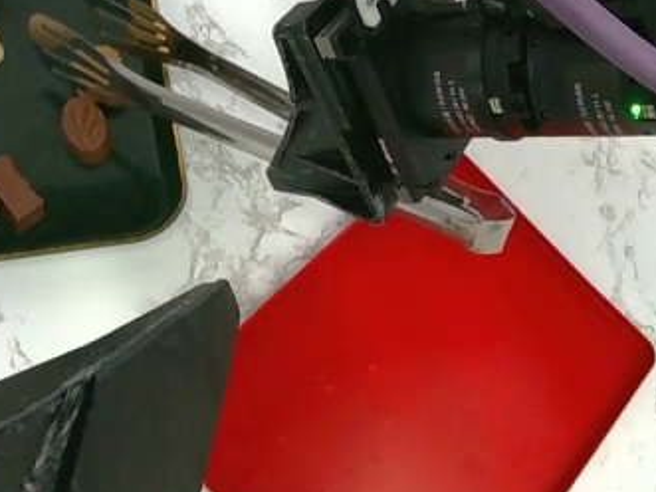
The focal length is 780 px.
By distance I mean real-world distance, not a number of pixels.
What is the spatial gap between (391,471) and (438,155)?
189mm

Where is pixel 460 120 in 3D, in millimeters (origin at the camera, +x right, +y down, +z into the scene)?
(52, -50, 301)

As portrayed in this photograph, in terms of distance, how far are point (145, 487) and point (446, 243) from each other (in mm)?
381

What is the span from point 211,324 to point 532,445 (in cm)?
35.7

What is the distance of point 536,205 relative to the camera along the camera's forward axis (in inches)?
20.05

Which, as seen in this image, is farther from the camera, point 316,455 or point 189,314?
point 316,455

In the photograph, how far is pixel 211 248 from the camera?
17.87 inches

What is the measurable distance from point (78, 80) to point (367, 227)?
0.181m

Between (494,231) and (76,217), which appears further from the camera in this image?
(76,217)

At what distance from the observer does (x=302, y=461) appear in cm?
42.4

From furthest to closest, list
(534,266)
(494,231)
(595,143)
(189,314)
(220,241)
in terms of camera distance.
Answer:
(595,143) → (534,266) → (220,241) → (494,231) → (189,314)

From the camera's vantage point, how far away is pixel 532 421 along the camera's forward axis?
45.7cm

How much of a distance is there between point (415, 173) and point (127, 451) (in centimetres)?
23.2

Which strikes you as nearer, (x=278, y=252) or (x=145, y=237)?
(x=145, y=237)

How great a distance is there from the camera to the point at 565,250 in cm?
50.4

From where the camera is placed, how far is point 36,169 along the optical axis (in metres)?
0.445

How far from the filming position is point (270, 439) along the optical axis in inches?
16.69

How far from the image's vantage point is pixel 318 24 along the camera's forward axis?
29.3 centimetres

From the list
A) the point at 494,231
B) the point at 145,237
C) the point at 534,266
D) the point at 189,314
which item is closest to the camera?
the point at 189,314

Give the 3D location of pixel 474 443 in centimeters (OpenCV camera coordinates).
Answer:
(8.5, 11.3, 44.6)

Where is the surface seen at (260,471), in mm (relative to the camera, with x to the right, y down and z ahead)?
(-33, 115, 418)

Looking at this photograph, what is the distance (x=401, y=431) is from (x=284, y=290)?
0.336 ft

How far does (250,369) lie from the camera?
1.420ft
